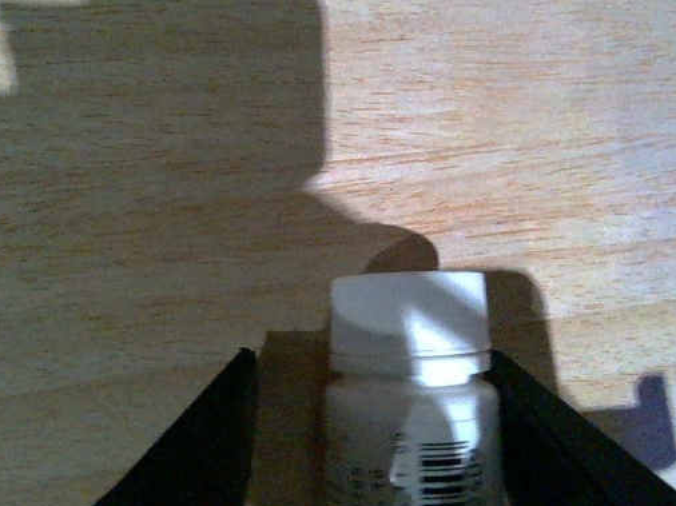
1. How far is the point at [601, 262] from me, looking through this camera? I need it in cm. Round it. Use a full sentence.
From the lens, the point at [601, 262] is about 12 cm away.
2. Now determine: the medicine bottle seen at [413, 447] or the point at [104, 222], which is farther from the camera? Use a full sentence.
Comparing the point at [104, 222] and the medicine bottle seen at [413, 447], the more distant object is the point at [104, 222].
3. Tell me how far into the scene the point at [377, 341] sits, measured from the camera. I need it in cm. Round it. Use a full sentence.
The camera sees the point at [377, 341] at a depth of 8 cm.
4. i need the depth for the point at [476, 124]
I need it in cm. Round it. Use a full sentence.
The camera is separated from the point at [476, 124] by 12 cm.
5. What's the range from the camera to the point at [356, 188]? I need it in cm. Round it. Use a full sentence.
Along the camera's viewing axis, the point at [356, 188] is 11 cm out.
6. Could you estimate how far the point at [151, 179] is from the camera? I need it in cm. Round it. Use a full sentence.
As far as I can tell, the point at [151, 179] is 11 cm from the camera.
